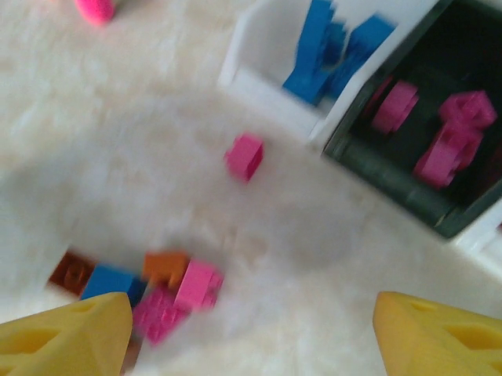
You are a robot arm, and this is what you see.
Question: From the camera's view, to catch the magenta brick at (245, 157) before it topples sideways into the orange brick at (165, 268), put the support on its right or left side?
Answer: left

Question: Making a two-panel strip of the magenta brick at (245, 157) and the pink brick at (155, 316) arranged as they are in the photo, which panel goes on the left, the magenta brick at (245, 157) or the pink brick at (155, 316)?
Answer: the pink brick

